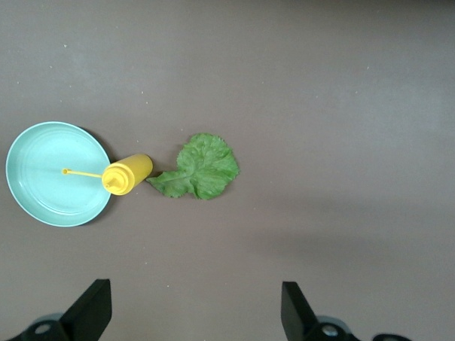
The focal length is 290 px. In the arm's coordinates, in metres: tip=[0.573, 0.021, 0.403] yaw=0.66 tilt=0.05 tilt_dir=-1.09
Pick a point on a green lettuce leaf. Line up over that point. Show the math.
Green lettuce leaf: pixel (206, 162)
Where the gripper would land: (211, 179)
Offset right in the image ≈ -0.009 m
Offset up in the image ≈ 0.032 m
Image right, in the arm's axes = (cos(yaw), sin(yaw)) = (cos(0.66), sin(0.66)) = (0.790, 0.613)
Image up, in the arm's axes = (-sin(yaw), cos(yaw)) = (-0.613, 0.790)
Move = offset right × image right + offset up × image up = -0.009 × (0.790, 0.613) + 0.032 × (-0.613, 0.790) = (-0.027, 0.020) m
Goal = tip + move = (0.573, 0.021) + (-0.027, 0.020) = (0.546, 0.041) m
Length of the move = √((-0.027)² + 0.020²) = 0.034 m
Already lined up (within 0.02 m)? 0.034 ≥ 0.02, so no
